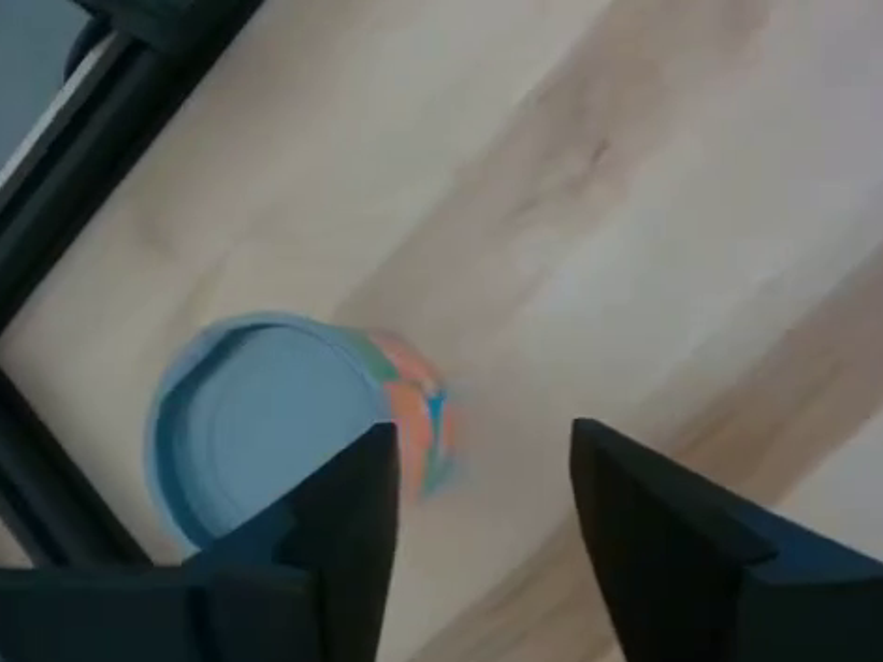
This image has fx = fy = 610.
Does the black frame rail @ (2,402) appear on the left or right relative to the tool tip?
Hmm, left.

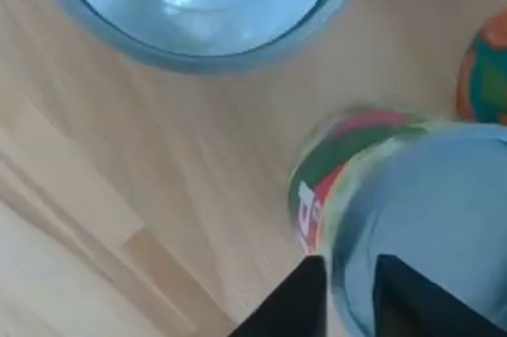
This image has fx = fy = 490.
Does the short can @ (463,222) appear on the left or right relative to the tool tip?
Hmm, right.

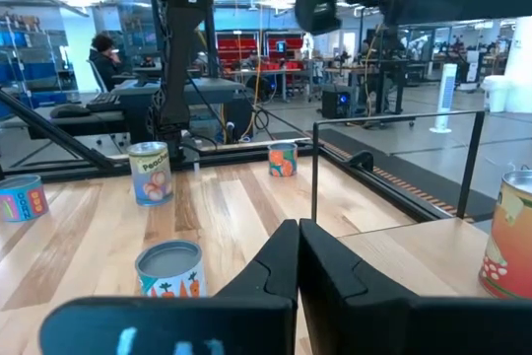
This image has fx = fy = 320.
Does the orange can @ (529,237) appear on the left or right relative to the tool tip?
Hmm, right.

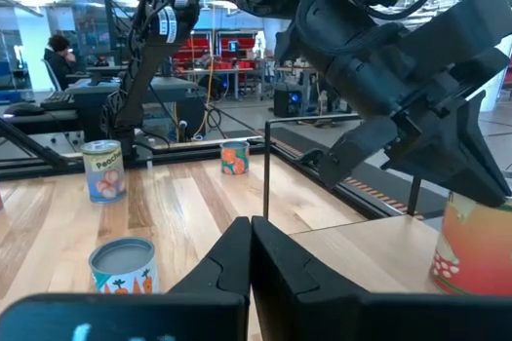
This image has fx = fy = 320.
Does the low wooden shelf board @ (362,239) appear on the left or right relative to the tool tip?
Hmm, right.

